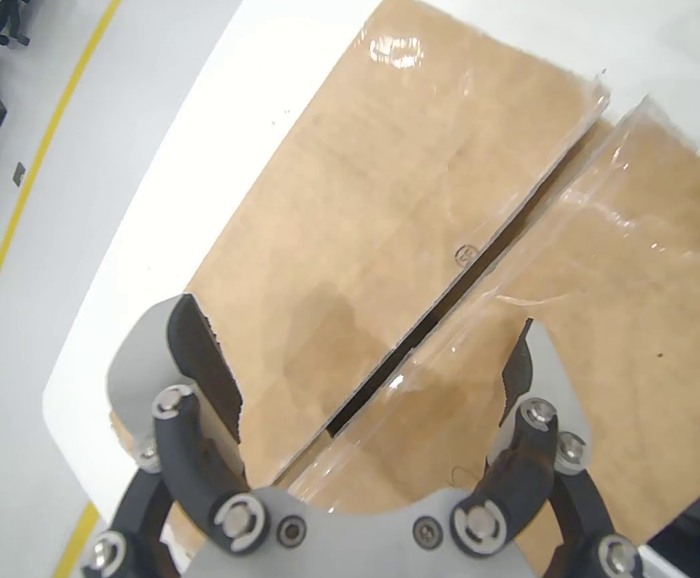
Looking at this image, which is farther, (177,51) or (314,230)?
(177,51)

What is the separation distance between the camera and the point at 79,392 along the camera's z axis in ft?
1.59

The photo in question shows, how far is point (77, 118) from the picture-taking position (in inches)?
60.08

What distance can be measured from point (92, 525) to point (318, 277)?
6.445 feet

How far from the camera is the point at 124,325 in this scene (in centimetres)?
45.3

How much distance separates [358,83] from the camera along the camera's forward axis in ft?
0.49

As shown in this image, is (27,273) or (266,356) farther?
(27,273)

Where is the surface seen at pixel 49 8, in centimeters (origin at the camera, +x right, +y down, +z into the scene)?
(-175.2, -163.5, 174.1)

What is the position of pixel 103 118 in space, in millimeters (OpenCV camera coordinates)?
(-1122, -774, 1455)

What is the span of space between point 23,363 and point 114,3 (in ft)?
6.06

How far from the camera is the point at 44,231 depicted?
1.56m

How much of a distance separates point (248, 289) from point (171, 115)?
149.2 centimetres

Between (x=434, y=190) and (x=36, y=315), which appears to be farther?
(x=36, y=315)

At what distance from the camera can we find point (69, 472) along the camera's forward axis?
1397 mm

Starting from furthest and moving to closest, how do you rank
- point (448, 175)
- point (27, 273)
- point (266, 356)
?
1. point (27, 273)
2. point (266, 356)
3. point (448, 175)

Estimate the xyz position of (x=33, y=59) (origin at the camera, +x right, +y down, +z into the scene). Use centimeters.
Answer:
(-180.5, -130.8, 173.6)

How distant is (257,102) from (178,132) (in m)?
0.13

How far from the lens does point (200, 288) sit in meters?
0.18

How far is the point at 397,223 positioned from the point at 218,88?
0.40 meters

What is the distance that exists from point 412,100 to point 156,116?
1.58 metres

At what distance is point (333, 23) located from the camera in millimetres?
356

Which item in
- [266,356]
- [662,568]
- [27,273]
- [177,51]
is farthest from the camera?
[27,273]

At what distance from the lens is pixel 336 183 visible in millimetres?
150
